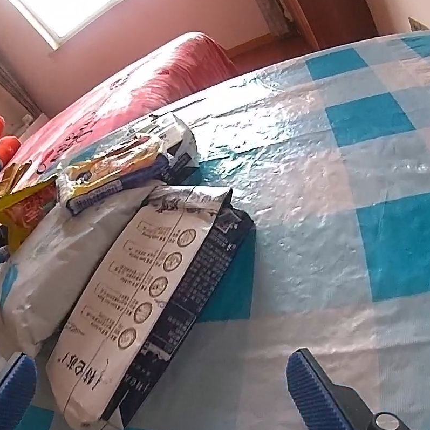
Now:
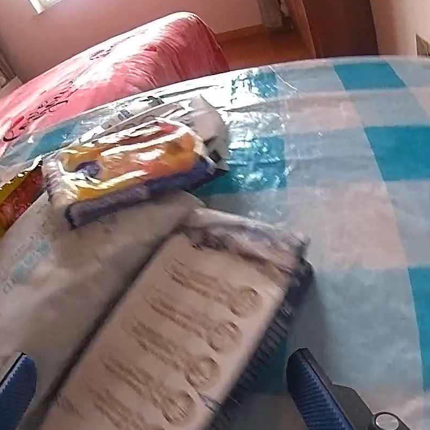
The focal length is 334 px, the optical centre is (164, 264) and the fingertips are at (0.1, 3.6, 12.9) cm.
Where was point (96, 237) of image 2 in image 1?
[90, 215]
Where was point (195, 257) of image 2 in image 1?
[157, 217]
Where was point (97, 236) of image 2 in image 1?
[91, 214]
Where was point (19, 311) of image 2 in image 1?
[40, 266]
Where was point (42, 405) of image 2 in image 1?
[55, 333]
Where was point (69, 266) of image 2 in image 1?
[73, 234]
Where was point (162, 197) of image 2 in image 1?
[137, 185]
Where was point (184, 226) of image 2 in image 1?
[150, 199]
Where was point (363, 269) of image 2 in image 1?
[316, 216]
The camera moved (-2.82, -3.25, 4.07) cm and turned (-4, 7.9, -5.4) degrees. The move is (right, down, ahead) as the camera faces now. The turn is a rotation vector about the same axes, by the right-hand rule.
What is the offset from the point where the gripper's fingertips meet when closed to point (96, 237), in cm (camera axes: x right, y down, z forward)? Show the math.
Match in image 1: (90, 215)
Lens distortion: small
Without the rotation = (90, 215) rotated by (4, -7.9, 5.4) degrees = (45, 179)
Parallax in y = 179 - 237 = -58 px
Pixels from centre = 179 - 264 = -85 px
Depth = (focal length × move down - pixels from centre × move ahead) / parallax = (334 × (-3.25) - (-85) × 4.07) / (-58) = (-1085.5 - (-345.95)) / (-58) = -739.55 / (-58) = 12.8 cm
Right of the camera = (x - centre x) × depth / focal length = (96 - 164) × 12.8 / 334 = -2.6 cm
Down from the camera = (y - centre y) × depth / focal length = (237 - 264) × 12.8 / 334 = -1.0 cm
From the fingertips = (right, down, depth) - fingertips = (-2.6, -1.0, 12.8) - (0.1, 3.6, 12.9) = (-2.7, -4.6, -0.1) cm
Would closing now pinch that exact spot? no
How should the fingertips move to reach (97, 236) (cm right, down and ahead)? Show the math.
Match in image 1: (91, 214)
Lens distortion: small
Without the rotation = (91, 214) rotated by (4, -7.9, 5.4) degrees = (46, 178)
Parallax in y = 178 - 236 = -58 px
Pixels from centre = 178 - 264 = -86 px
Depth = (focal length × move down - pixels from centre × move ahead) / parallax = (334 × (-3.25) - (-86) × 4.07) / (-58) = (-1085.5 - (-350.02)) / (-58) = -735.48 / (-58) = 12.7 cm
Right of the camera = (x - centre x) × depth / focal length = (97 - 164) × 12.7 / 334 = -2.5 cm
Down from the camera = (y - centre y) × depth / focal length = (236 - 264) × 12.7 / 334 = -1.1 cm
From the fingertips = (right, down, depth) - fingertips = (-2.5, -1.1, 12.7) - (0.1, 3.6, 12.9) = (-2.6, -4.7, -0.2) cm
Would closing now pinch that exact spot? no
